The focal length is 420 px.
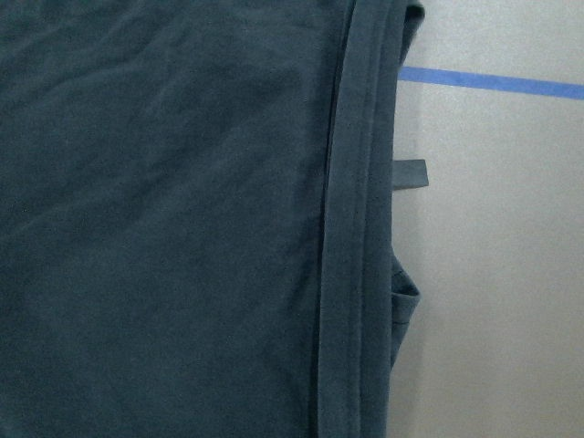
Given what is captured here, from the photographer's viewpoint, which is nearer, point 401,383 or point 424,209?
point 401,383

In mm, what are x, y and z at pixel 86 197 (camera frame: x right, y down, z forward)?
(-120, -12, 244)

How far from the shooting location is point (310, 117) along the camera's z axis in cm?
25.1

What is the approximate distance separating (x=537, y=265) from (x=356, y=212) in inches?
4.16

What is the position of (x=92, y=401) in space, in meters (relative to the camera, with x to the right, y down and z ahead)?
(-0.103, 0.095, 0.216)

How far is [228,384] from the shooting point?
220 millimetres

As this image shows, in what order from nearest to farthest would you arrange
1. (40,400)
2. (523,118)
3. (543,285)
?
1. (40,400)
2. (543,285)
3. (523,118)

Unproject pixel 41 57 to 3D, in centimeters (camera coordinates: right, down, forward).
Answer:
(-16.0, -10.3, 26.8)

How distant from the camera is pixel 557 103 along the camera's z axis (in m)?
0.258

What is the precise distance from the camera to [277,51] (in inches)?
10.27

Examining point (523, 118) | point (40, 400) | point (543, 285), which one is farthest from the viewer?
point (523, 118)

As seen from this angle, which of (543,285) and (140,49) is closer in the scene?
(543,285)

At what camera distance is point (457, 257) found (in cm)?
23.8

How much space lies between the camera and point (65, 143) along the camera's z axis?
0.830ft

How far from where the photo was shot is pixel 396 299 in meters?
0.227

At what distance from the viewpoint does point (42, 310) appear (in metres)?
0.228

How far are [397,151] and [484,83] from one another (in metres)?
0.072

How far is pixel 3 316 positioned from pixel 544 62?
350mm

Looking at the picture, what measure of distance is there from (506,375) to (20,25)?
0.363m

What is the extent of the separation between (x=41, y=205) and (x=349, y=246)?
17.8 centimetres

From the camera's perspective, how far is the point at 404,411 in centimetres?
22.0

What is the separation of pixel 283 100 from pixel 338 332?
138 millimetres
